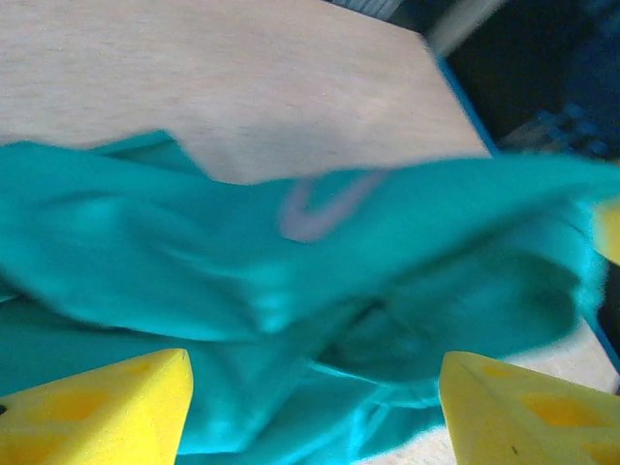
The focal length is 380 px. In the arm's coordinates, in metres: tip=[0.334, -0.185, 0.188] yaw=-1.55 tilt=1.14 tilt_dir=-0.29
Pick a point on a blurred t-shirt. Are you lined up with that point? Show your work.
Blurred t-shirt: pixel (291, 271)
Going straight down, the gripper lands at: (190, 412)
Error right in the image: about 0.015 m
Error up in the image: about 0.048 m
Image right, in the arm's axes = (cos(yaw), sin(yaw)) = (cos(-1.55), sin(-1.55)) = (0.021, -1.000)
Image up, in the arm's axes = (-sin(yaw), cos(yaw)) = (1.000, 0.021)
Move = error right * image right + error up * image up = 0.015 * (0.021, -1.000) + 0.048 * (1.000, 0.021) = (0.048, -0.014) m
Target = tip + move = (0.334, -0.185) + (0.048, -0.014) = (0.382, -0.199) m
Distance to move = sqrt(0.048^2 + (-0.014)^2) = 0.050 m
Lined up (within 0.02 m)? 0.050 >= 0.02, so no
